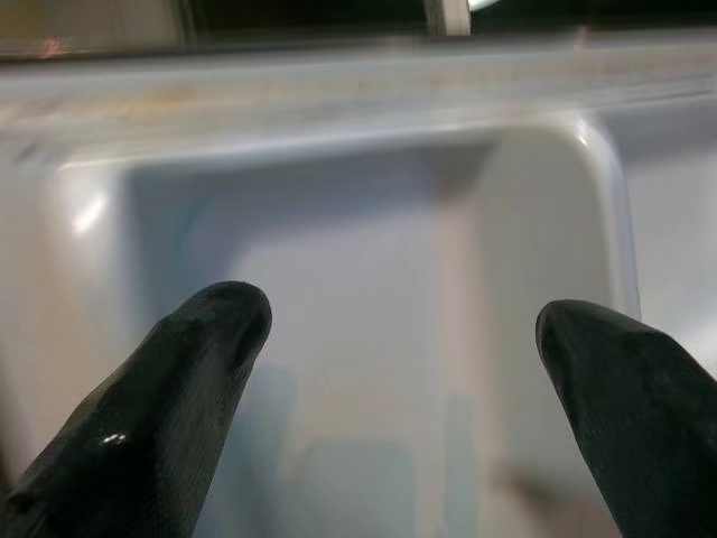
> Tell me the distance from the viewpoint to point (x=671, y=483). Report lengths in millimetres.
61 mm
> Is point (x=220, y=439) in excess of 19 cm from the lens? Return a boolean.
false
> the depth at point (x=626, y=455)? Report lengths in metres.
0.070 m
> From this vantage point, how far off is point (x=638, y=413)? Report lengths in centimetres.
6.6 cm
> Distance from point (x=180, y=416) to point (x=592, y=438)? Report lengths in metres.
0.069 m
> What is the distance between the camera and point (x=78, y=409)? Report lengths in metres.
0.062 m
